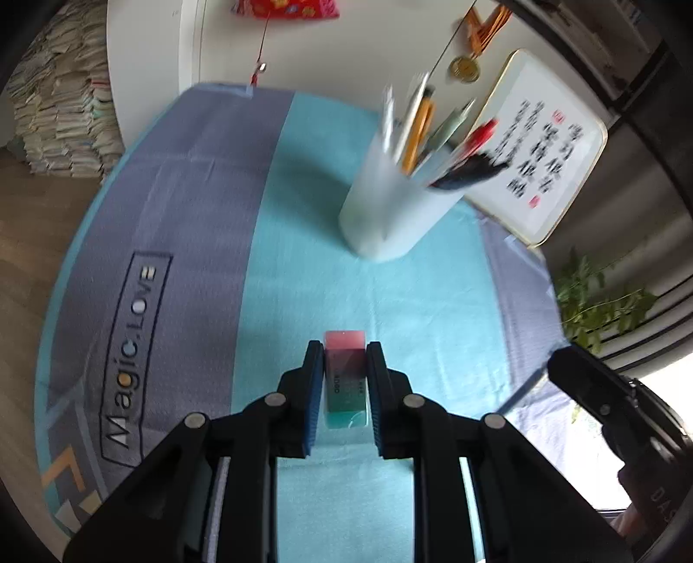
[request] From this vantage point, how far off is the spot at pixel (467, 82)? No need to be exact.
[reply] 42 cm
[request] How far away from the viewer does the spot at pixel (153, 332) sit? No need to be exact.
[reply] 15 cm
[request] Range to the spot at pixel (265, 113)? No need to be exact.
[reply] 28 cm
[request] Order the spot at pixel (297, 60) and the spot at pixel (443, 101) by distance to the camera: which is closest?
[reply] The spot at pixel (297, 60)
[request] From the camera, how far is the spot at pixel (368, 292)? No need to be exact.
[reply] 21 cm
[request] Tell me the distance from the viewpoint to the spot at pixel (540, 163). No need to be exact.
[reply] 26 cm
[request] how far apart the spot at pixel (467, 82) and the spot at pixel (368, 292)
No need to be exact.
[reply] 56 cm
